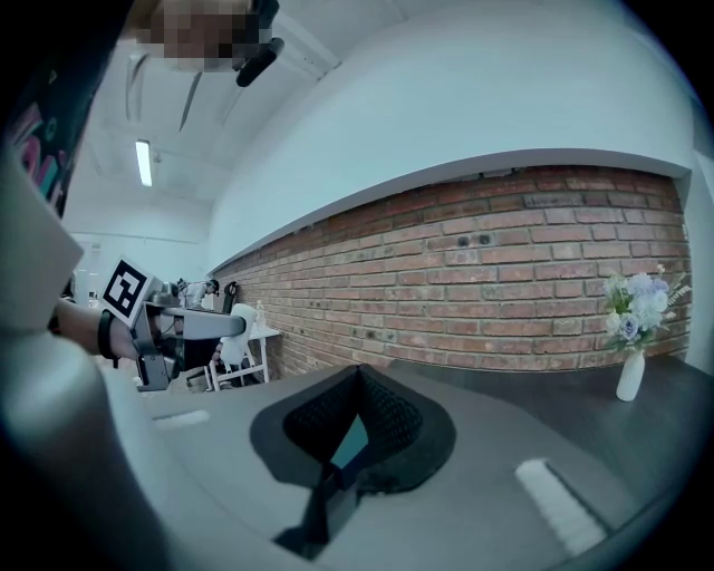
Prompt: Which of point (403, 213) and point (251, 319) is at the front, depth-wise? Tell me briefly.
Response: Going with point (251, 319).

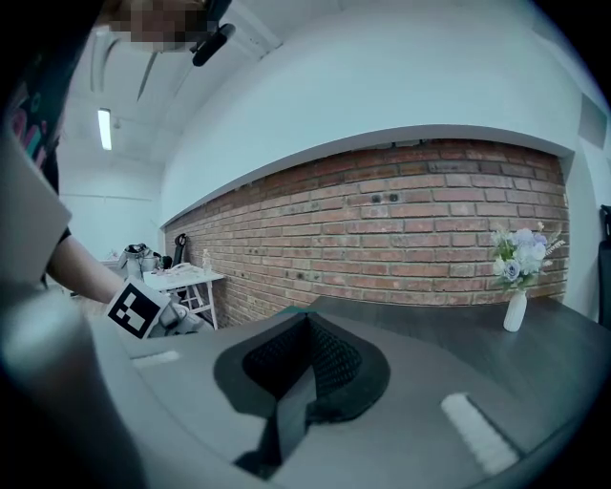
Prompt: Which of point (274, 280) and point (310, 299) is at the front, depth-wise? Tell me briefly.
Response: Going with point (310, 299).

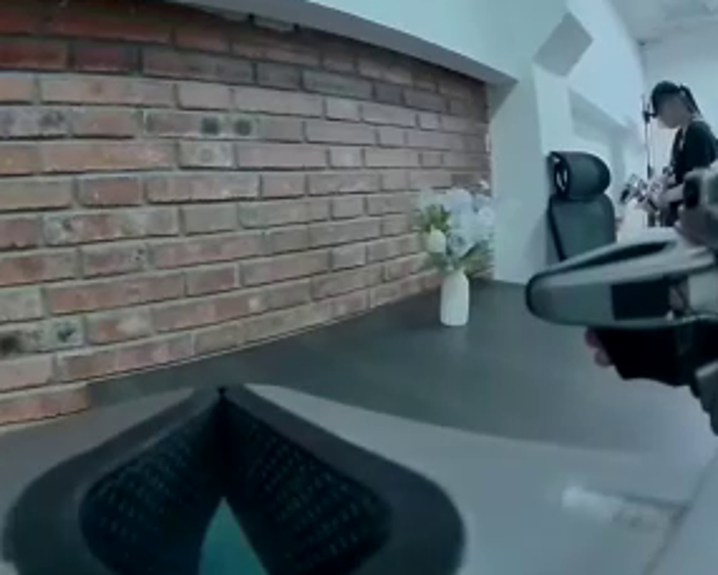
Prompt: Which of point (366, 326) and point (255, 119) is at the front, depth-wise? Tell me briefly.
Response: Going with point (255, 119).

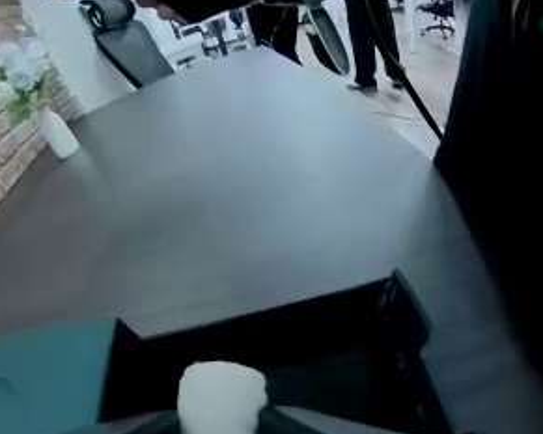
Prompt: Which of point (120, 159) and point (202, 233) is at the front, depth-wise? Tell me briefly.
Response: Going with point (202, 233).

